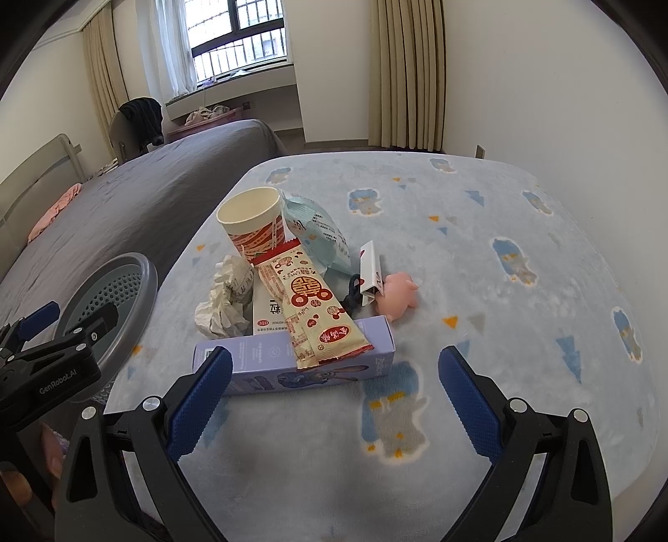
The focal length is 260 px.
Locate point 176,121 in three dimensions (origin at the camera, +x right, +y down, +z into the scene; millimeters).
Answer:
(-1612, -1661, 1834)

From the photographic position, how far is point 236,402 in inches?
7.42

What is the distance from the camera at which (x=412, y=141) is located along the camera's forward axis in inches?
61.45

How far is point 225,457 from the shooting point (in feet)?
0.51

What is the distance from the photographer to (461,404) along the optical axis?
8.3cm

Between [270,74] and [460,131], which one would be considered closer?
[460,131]

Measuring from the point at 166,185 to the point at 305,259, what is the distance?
0.61 m

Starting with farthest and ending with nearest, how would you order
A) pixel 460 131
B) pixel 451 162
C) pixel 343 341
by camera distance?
1. pixel 460 131
2. pixel 451 162
3. pixel 343 341

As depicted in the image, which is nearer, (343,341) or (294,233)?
(343,341)

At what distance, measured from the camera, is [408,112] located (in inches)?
55.42

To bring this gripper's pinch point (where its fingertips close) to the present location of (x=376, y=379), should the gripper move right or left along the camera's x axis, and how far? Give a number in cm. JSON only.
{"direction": "right", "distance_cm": 3.2}

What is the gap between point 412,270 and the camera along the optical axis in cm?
27.2

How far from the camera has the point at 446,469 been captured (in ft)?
0.45

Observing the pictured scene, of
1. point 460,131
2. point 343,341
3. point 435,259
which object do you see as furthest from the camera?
point 460,131

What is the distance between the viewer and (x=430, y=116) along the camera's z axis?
1385 millimetres

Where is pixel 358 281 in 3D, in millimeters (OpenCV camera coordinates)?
(22, -3, 246)

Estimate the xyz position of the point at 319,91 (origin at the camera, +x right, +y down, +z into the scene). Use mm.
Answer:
(-121, -1415, 1483)

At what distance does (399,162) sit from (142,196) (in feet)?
2.12

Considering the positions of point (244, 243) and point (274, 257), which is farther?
point (244, 243)

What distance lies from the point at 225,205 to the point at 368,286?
0.598 ft

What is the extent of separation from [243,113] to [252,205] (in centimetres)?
251.9

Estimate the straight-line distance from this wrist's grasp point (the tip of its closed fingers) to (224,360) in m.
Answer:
0.06

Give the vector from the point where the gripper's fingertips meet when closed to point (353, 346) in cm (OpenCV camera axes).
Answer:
(1.0, 0.1, 2.4)

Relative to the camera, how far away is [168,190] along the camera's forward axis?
1.791ft

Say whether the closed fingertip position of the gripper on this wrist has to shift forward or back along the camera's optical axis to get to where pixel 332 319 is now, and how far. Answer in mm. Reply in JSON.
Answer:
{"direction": "forward", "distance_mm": 34}

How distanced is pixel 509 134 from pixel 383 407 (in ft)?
3.37

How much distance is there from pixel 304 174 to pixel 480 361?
0.44 m
